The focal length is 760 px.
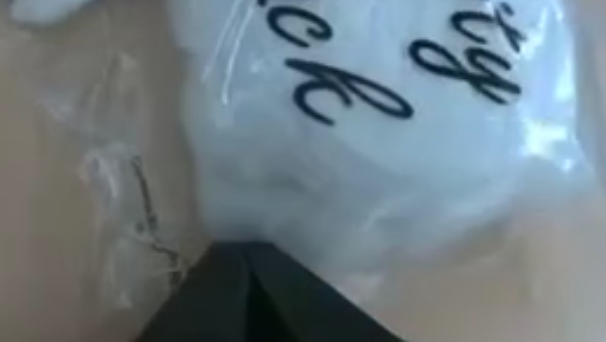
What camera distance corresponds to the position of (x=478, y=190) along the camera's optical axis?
0.388 feet

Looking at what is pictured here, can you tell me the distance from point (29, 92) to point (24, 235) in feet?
0.07

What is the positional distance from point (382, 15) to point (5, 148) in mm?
59

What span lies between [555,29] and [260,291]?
7.7 cm

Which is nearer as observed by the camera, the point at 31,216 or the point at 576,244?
the point at 31,216

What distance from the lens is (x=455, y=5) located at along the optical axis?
4.85 inches

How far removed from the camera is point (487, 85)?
0.12 metres

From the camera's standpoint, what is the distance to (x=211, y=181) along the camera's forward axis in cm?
10.5

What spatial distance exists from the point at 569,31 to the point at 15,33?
0.341ft

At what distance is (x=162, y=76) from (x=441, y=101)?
0.136 feet

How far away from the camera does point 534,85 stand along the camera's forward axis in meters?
0.13

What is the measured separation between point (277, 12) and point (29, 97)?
0.04 metres

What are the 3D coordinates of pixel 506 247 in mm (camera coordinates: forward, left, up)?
(128, -32, -12)

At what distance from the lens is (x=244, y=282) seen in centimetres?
9.0

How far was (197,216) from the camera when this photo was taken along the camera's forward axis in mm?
105

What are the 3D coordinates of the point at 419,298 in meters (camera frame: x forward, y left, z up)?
(0.119, -0.017, -0.019)

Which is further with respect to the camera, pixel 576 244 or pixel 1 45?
pixel 576 244

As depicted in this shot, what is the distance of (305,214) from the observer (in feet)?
0.36

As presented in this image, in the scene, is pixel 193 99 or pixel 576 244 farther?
pixel 576 244

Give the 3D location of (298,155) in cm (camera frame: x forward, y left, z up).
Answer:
(10.7, 0.1, 0.2)

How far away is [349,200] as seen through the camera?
0.360 ft
